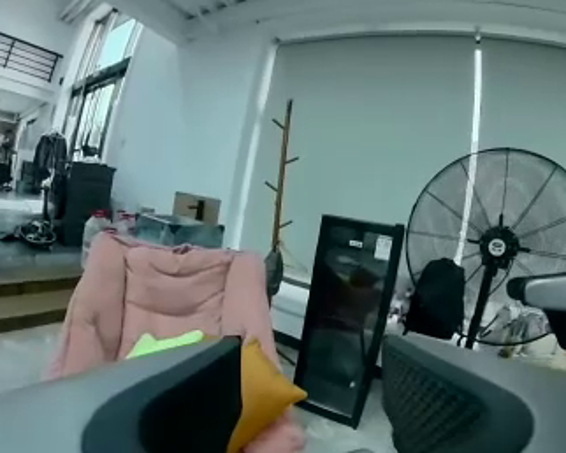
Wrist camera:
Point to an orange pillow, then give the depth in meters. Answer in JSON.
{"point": [264, 399], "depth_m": 0.50}
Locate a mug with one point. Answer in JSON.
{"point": null}
